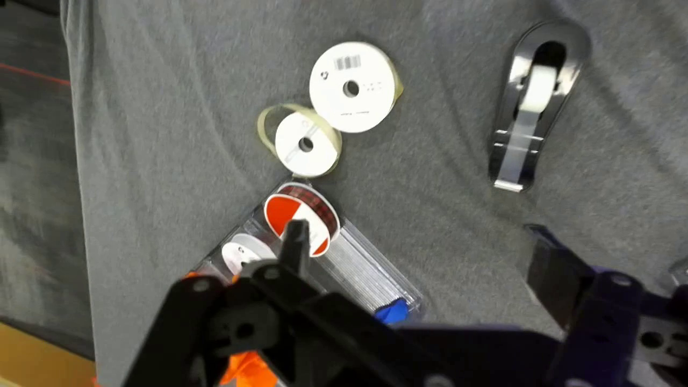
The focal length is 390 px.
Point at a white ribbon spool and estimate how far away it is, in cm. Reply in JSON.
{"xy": [357, 87], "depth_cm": 46.6}
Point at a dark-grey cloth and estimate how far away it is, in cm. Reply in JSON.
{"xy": [183, 65], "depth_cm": 52.5}
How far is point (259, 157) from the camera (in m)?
0.533
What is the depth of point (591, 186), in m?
0.433
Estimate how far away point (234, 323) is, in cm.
11.1
